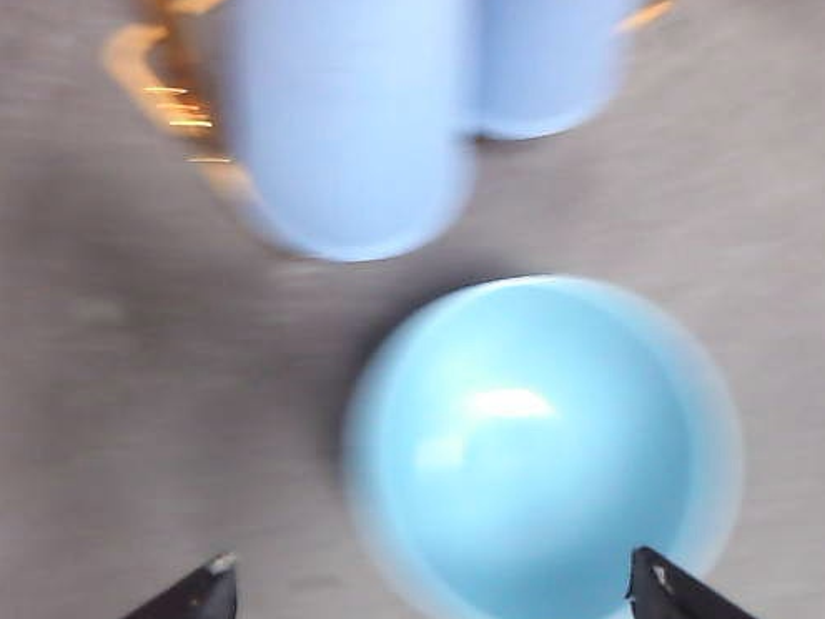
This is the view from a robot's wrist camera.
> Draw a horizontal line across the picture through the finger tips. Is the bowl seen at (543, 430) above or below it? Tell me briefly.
In the picture, the bowl seen at (543, 430) is above the finger tips.
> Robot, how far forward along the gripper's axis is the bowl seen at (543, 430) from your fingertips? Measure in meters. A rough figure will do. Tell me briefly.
About 0.18 meters.
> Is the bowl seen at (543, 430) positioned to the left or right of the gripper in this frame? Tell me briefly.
Looks like right.
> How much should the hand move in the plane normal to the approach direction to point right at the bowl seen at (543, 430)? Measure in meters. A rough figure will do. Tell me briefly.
You'd move 0.04 meters to the right and 0.05 meters down.
